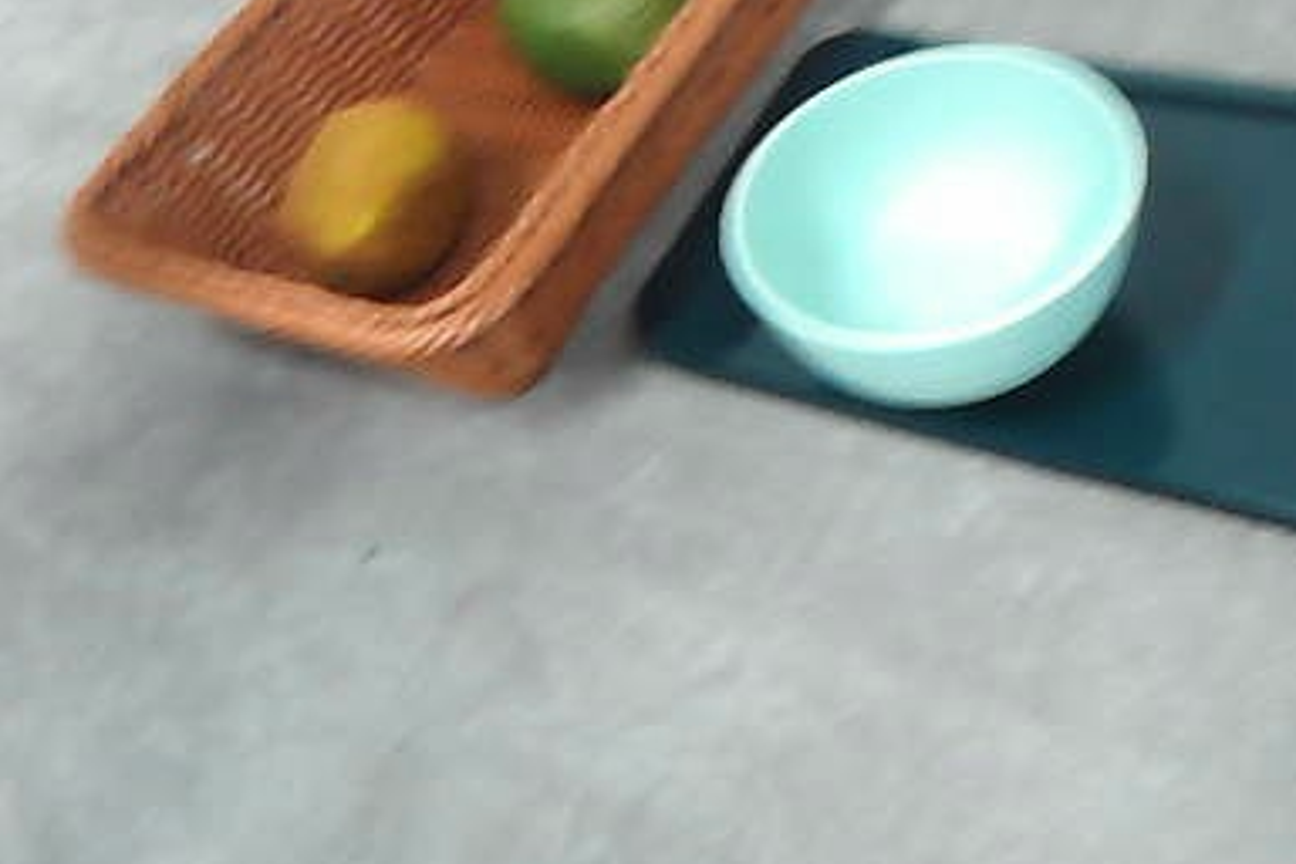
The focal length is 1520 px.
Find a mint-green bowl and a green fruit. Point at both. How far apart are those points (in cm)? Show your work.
Mint-green bowl: at (926, 231), depth ~ 48.6 cm
Green fruit: at (588, 1), depth ~ 52.3 cm
Gap across the image ~ 14.4 cm
Depth gap = 52.3 - 48.6 = 3.7 cm
Distance = sqrt(gap across the image**2 + depth gap**2) = sqrt(14.4**2 + 3.7**2) = 14.9 cm
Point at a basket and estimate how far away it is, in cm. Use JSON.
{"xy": [379, 8], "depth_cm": 59.0}
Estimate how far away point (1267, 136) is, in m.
0.492
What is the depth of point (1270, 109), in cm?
49.6
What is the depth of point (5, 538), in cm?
53.4
